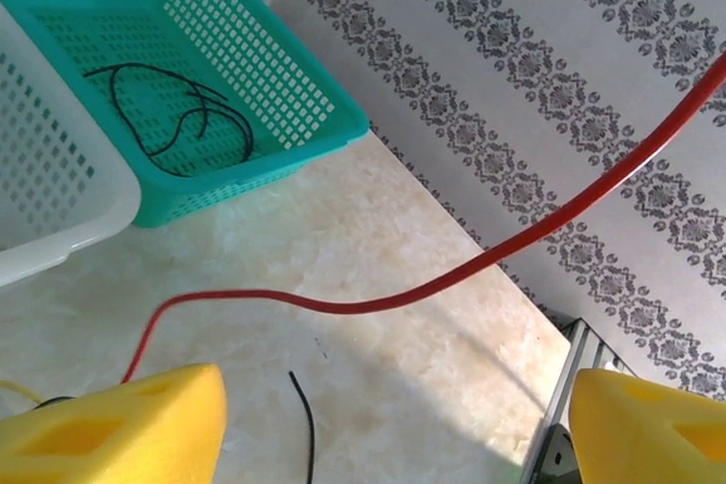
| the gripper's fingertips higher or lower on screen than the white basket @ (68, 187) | lower |
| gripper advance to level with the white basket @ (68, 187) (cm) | 22 |
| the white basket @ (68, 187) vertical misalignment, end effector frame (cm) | 6 down |
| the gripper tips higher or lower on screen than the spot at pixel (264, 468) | higher |
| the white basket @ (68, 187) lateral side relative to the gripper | left |
